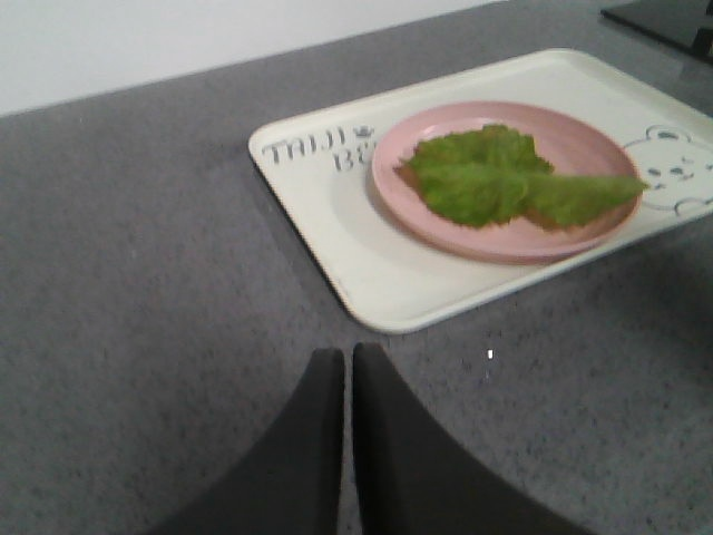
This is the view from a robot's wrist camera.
Q: The cream tray located at 335,213 from the spot at 127,48, distance? (Unit: cm)
A: 32.3 cm.
Q: The round pink plate located at 579,127 from the spot at 591,128, distance? (Unit: cm)
A: 1.0 cm.
Q: The spot at 560,80 from the spot at 25,320, distance? (Unit: cm)
A: 52.6 cm.
